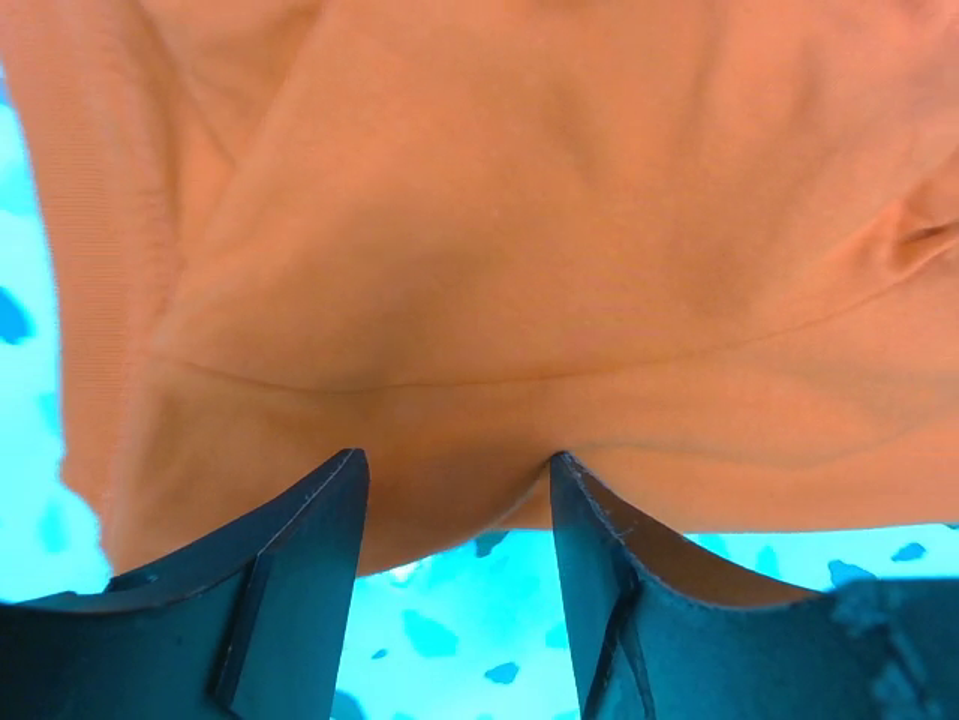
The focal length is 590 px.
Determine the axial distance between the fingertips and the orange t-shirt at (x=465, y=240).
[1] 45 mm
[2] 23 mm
[1]

